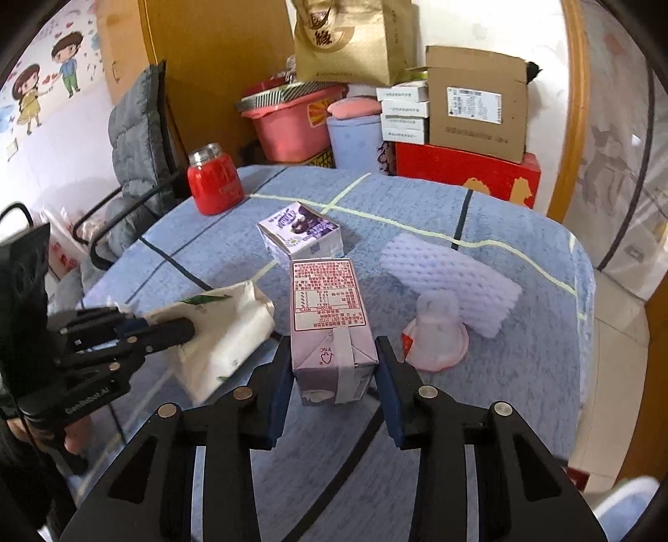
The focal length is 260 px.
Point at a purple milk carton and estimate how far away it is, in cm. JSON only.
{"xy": [335, 358], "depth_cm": 10.4}
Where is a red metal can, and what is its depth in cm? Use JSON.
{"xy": [214, 181], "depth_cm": 33.5}
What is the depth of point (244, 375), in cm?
17.0
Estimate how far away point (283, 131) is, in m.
0.654
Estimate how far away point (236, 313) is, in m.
0.172
